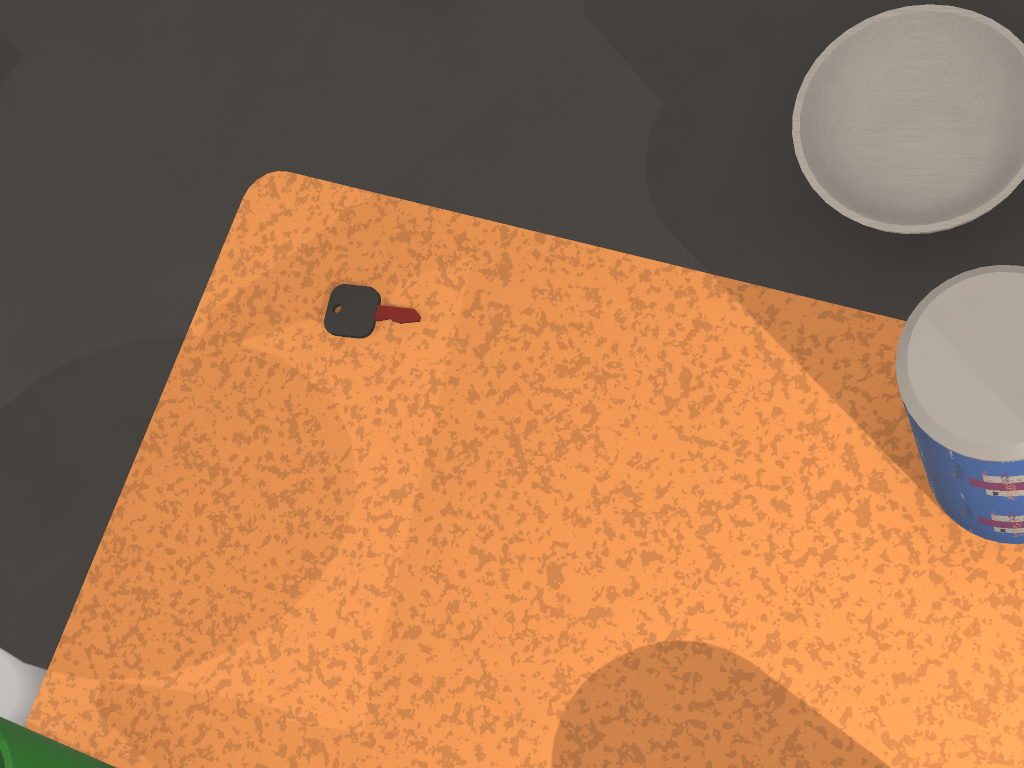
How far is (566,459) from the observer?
734mm

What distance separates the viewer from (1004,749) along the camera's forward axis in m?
0.649

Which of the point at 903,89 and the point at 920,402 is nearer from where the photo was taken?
the point at 920,402

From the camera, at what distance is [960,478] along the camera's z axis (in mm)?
599

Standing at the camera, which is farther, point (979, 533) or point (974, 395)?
point (979, 533)

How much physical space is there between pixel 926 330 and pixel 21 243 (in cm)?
45.7

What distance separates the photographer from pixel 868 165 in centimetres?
73.1

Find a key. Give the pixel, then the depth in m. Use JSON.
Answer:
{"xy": [361, 312], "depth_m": 0.780}

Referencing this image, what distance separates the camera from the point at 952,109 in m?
0.728

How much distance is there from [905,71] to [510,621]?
0.902 feet

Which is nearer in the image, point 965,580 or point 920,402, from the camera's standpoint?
point 920,402

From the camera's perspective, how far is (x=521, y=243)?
0.771 metres

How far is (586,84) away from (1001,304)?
0.874 ft

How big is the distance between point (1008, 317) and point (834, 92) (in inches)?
7.41

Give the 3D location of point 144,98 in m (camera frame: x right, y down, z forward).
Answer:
(-0.174, -0.136, 0.855)

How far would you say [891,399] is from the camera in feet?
2.303

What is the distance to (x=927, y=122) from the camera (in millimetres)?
729

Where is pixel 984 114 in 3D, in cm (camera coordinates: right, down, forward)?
(19.0, -10.8, 72.2)
